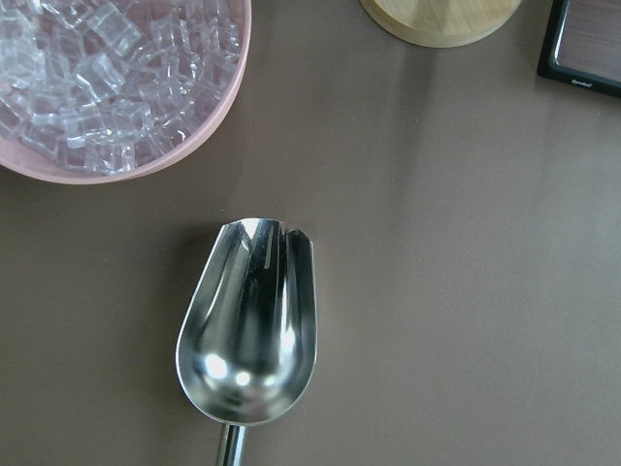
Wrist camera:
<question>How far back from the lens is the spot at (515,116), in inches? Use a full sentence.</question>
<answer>In camera coordinates, the spot at (515,116) has a depth of 14.3 inches.</answer>
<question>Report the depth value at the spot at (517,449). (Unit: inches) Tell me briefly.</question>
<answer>The spot at (517,449) is at a depth of 13.9 inches.</answer>
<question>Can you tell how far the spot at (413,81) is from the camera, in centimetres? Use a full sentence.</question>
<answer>The spot at (413,81) appears at a camera distance of 36.3 centimetres.</answer>
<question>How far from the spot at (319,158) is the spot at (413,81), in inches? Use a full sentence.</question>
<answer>The direct distance between the spot at (413,81) and the spot at (319,158) works out to 3.9 inches.</answer>
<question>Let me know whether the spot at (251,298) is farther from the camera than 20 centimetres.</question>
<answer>Yes</answer>
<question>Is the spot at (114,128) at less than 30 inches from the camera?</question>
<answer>Yes</answer>
